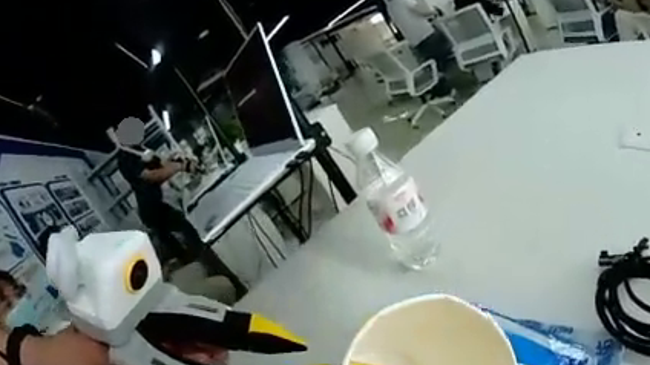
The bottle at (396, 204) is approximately 0.05 m in width.
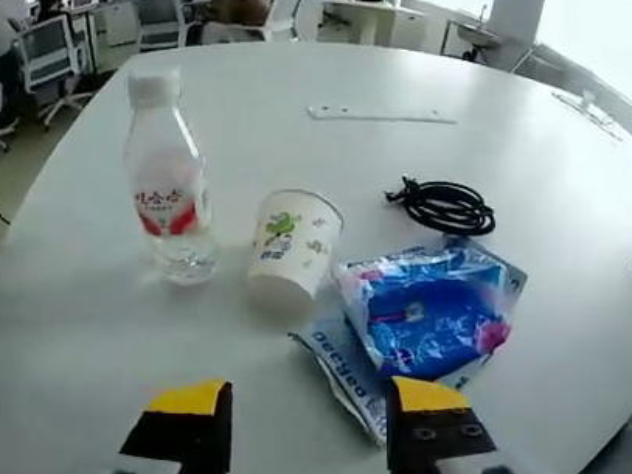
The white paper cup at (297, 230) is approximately 0.06 m in width.
